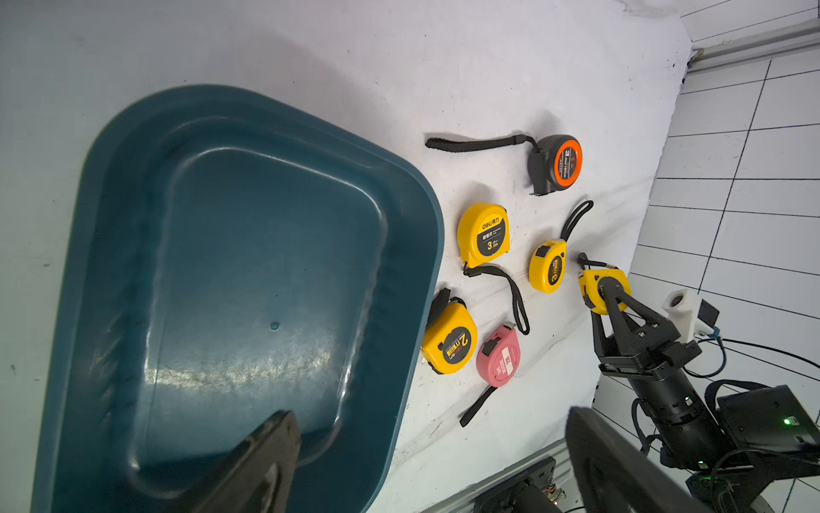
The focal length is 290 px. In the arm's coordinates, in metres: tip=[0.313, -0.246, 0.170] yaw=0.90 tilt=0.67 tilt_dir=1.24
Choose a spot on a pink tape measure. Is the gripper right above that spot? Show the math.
Pink tape measure: pixel (499, 355)
Spot straight below the gripper: (301, 287)
Offset right in the image ≈ 0.206 m
Offset up in the image ≈ -0.119 m
Image right, in the arm's axes = (cos(yaw), sin(yaw)) = (cos(0.90), sin(0.90)) = (0.622, 0.783)
Image up, in the arm's axes = (-sin(yaw), cos(yaw)) = (-0.783, 0.622)
Move = offset right × image right + offset up × image up = 0.206 × (0.622, 0.783) + (-0.119) × (-0.783, 0.622) = (0.221, 0.087) m
New position = tip + move = (0.313, -0.246) + (0.221, 0.087) = (0.534, -0.159) m
Length of the move = √(0.221² + 0.087²) = 0.238 m
Lined up (within 0.02 m)? 0.238 ≥ 0.02, so no
